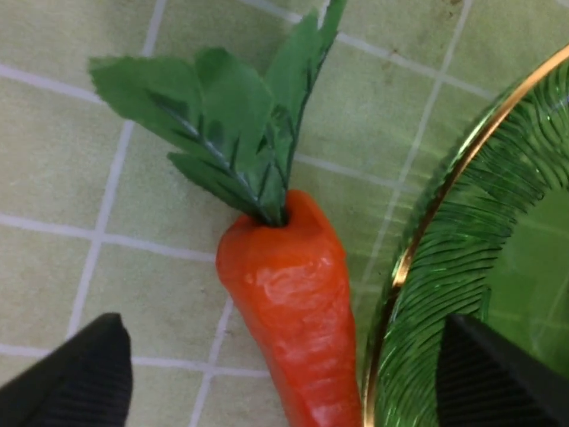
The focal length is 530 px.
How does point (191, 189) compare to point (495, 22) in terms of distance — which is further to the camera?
point (495, 22)

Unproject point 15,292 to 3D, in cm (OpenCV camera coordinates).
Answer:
(-8.0, 2.3, 15.8)

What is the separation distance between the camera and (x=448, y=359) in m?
0.11

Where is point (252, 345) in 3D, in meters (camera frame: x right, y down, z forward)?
(-0.011, 0.047, 0.190)

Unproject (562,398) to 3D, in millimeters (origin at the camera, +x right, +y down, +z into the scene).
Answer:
(42, 28, 81)

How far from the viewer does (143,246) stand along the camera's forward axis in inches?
6.61

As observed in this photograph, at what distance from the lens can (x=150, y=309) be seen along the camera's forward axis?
174 millimetres

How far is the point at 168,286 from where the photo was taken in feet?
0.57

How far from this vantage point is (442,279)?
8.04 inches

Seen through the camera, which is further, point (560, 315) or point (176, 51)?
point (560, 315)

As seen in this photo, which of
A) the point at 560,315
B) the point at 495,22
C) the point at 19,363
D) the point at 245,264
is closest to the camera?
the point at 245,264

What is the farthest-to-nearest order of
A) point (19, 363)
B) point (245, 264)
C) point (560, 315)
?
point (560, 315)
point (19, 363)
point (245, 264)

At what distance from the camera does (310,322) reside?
0.495 ft

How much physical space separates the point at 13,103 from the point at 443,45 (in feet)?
0.45

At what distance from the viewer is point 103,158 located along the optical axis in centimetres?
15.7

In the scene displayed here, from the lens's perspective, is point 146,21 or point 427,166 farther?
point 427,166

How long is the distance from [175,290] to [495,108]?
11.2 centimetres

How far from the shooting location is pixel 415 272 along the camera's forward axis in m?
0.20

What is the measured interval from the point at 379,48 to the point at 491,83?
0.05m

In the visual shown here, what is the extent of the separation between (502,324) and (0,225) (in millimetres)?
192

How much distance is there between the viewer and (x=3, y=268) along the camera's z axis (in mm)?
156

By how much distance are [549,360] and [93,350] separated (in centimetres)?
21.6
